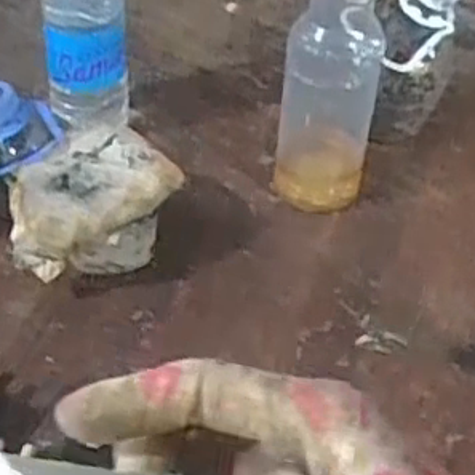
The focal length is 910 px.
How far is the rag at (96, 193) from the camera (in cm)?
63.9
